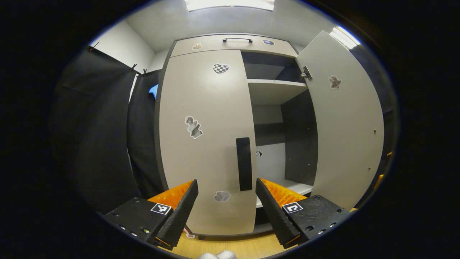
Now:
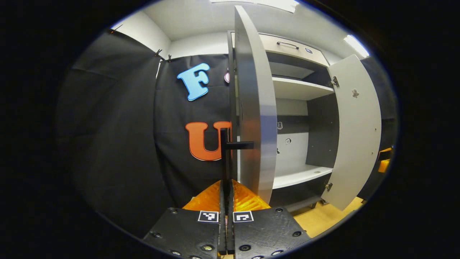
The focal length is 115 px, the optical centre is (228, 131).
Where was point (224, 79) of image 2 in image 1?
hidden
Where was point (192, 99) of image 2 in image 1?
hidden
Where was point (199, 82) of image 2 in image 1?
hidden
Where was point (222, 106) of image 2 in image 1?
hidden
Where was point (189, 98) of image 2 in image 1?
hidden
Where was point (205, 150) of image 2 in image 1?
hidden
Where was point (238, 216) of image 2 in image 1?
on the gripper
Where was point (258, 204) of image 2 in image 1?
on the gripper
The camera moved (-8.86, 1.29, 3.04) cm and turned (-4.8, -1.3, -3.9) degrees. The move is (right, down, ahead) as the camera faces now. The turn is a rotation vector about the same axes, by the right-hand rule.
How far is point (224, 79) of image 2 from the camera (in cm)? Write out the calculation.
In image 1: hidden, so can't triangulate
Depth ≈ 42.1 cm
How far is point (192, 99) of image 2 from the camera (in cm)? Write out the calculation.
In image 1: hidden, so can't triangulate
Depth ≈ 41.1 cm
